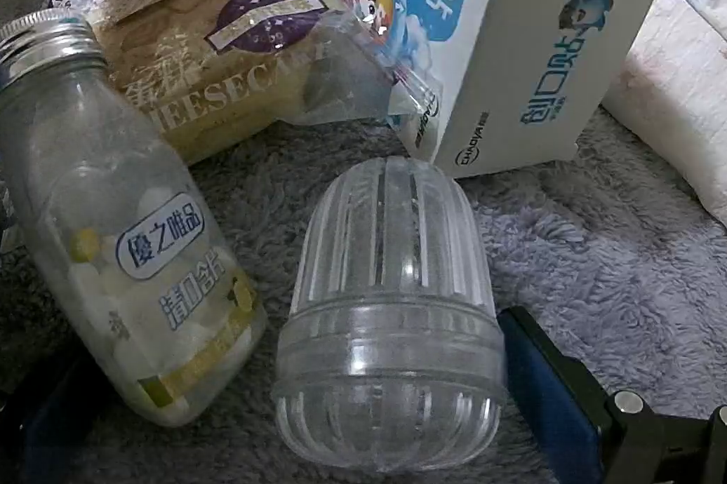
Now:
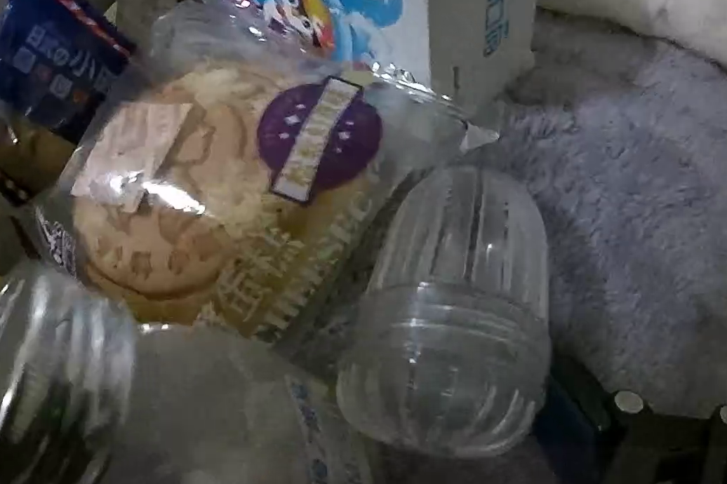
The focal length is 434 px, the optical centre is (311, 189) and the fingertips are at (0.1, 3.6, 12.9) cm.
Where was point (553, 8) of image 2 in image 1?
[637, 134]
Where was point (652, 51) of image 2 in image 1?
[704, 229]
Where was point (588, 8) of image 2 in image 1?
[669, 152]
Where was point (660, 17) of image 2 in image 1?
out of view
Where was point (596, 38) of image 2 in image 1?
[657, 183]
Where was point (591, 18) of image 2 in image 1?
[667, 164]
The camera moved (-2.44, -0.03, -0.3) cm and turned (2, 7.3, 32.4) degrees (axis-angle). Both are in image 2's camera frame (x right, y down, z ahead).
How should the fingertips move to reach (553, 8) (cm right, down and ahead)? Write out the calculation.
Same point in image 1: (637, 134)
Lens distortion: significant, but it mostly cancels in the depth
With the camera's turn undone = (637, 134) rotated by (-2, -7.3, -32.4) degrees = (490, 14)
Shift in x = 490 - 553 = -63 px
Pixels from centre = 490 - 311 = 179 px
Depth = (focal length × move right - pixels from centre × move ahead) / shift = (434 × (-2.44) - 179 × (-0.3)) / (-63) = (-1058.96 - (-53.7)) / (-63) = -1005.26 / (-63) = 16.0 cm
Right of the camera ≈ 10.8 cm
Down from the camera ≈ -8.1 cm
Offset = (right, down, depth) - fingertips = (10.8, -8.1, 16.0) - (0.1, 3.6, 12.9) = (10.7, -11.7, 3.1) cm
Between the fingers? no
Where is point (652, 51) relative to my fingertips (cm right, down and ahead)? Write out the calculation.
Same point in image 1: (704, 229)
Lens distortion: significant, but it mostly cancels in the depth
With the camera's turn undone = (704, 229) rotated by (-2, -7.3, -32.4) degrees = (583, 58)
Shift in x = 583 - 652 = -69 px
Pixels from centre = 583 - 311 = 272 px
Depth = (focal length × move right - pixels from centre × move ahead) / shift = (434 × (-2.44) - 272 × (-0.3)) / (-69) = (-1058.96 - (-81.6)) / (-69) = -977.36 / (-69) = 14.2 cm
Right of the camera ≈ 15.3 cm
Down from the camera ≈ -6.2 cm
Offset = (right, down, depth) - fingertips = (15.3, -6.2, 14.2) - (0.1, 3.6, 12.9) = (15.2, -9.8, 1.3) cm
Between the fingers? no
